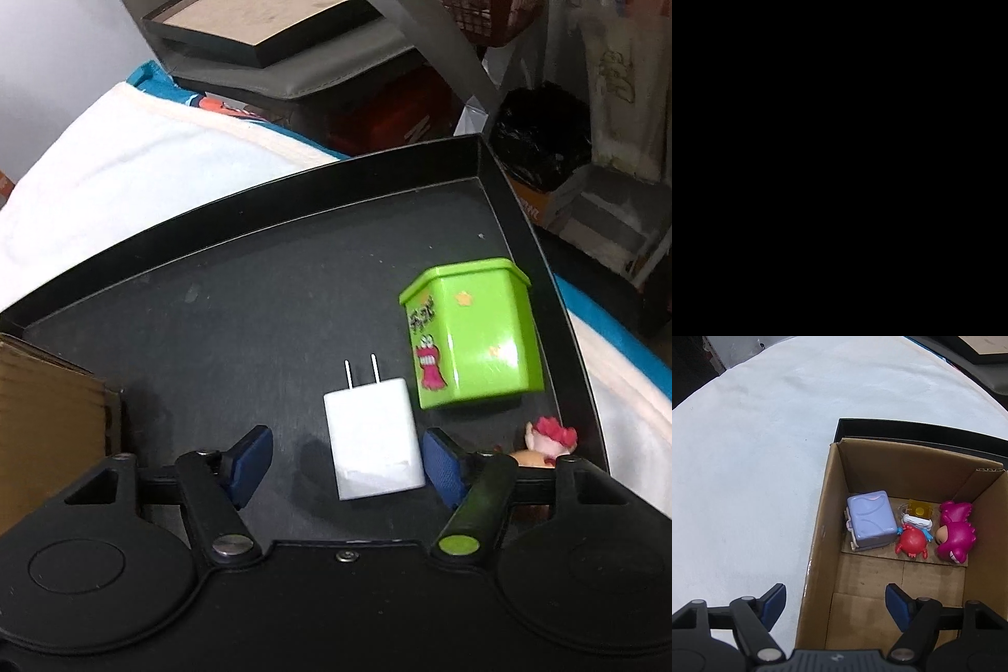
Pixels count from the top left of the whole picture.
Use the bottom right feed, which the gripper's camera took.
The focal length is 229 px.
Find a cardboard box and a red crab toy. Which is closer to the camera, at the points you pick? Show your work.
Cardboard box: at (822, 525), depth: about 15.9 cm
Red crab toy: at (912, 542), depth: about 20.1 cm
Depths: 15.9 < 20.1
Closer: cardboard box
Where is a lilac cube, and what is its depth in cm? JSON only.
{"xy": [870, 520], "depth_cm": 19.3}
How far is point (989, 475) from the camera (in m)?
0.156
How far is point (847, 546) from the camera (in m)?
0.233
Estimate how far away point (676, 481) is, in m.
0.318
